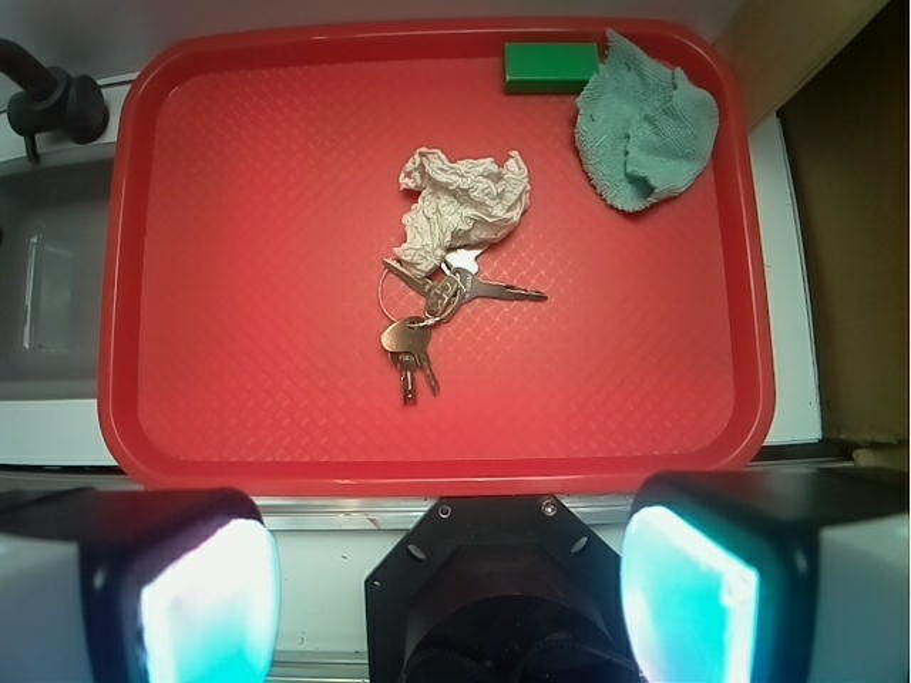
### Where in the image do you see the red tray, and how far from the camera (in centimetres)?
[258, 413], 28.9cm

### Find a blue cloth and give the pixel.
[648, 127]

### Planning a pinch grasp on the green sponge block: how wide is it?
3.5cm

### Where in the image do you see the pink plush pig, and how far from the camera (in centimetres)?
The camera can't see the pink plush pig from here.

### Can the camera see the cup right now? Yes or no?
no

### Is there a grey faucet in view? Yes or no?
yes

